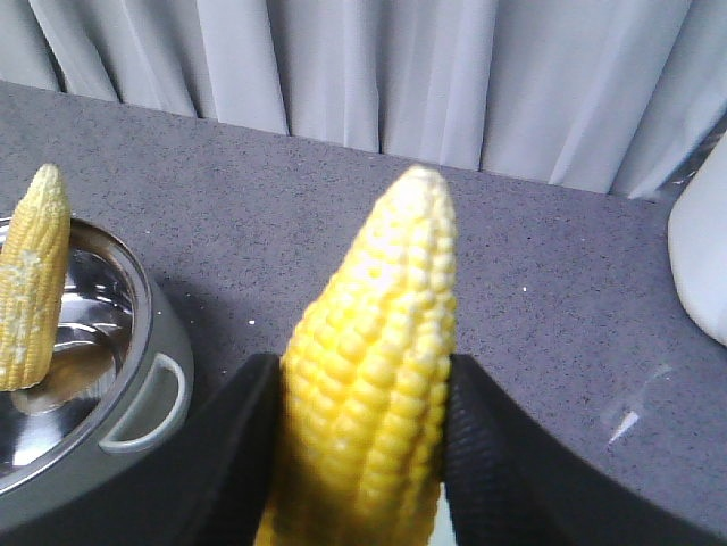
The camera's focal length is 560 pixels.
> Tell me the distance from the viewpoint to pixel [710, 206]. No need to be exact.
20 inches
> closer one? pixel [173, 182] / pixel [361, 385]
pixel [361, 385]
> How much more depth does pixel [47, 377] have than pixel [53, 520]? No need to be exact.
17 inches
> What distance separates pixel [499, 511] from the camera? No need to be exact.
3 inches
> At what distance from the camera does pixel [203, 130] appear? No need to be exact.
29 inches
